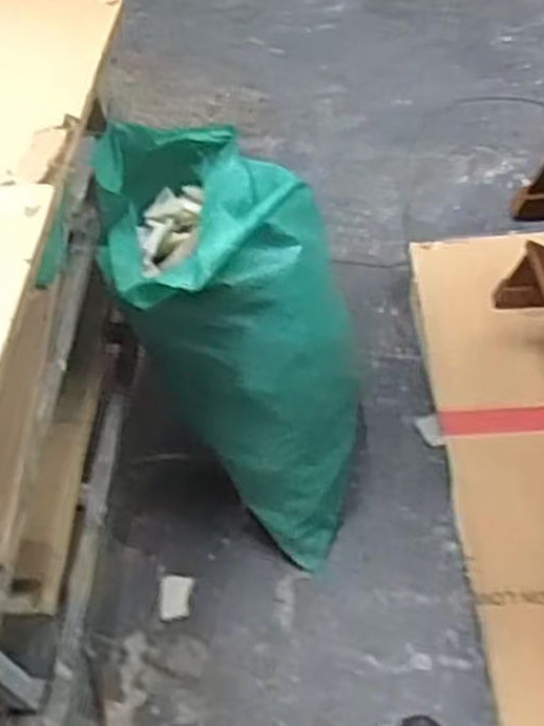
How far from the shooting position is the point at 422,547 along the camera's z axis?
64.24 inches

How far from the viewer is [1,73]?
1234mm

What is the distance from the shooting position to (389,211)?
215.6 cm

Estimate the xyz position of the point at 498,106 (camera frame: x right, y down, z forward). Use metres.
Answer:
(0.611, -0.688, 2.186)

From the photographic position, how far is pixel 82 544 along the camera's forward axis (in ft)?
4.502

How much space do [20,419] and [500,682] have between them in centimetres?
84.4

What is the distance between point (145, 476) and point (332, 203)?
85.3cm

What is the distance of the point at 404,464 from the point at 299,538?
27.0 cm

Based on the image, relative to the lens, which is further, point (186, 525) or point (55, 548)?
point (186, 525)

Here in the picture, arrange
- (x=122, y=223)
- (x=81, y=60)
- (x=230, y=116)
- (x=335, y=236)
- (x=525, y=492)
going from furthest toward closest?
1. (x=230, y=116)
2. (x=335, y=236)
3. (x=525, y=492)
4. (x=122, y=223)
5. (x=81, y=60)

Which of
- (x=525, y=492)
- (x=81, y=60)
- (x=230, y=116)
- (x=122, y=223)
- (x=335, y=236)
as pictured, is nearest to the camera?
(x=81, y=60)

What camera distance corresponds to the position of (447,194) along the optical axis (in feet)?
6.996

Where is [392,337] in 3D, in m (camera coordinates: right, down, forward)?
(0.266, -0.064, 1.902)

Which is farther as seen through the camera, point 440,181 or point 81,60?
point 440,181

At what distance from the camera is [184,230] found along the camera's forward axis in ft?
5.056

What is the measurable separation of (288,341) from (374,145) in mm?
1028

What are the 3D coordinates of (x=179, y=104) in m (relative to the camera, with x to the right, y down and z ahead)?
(-0.281, -0.779, 2.433)

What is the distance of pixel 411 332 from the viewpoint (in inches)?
75.62

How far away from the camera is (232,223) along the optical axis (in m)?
1.296

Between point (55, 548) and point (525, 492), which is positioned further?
point (525, 492)

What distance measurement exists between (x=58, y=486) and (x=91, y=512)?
74mm

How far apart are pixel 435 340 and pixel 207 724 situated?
2.575 ft

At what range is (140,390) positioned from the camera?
1.638 meters
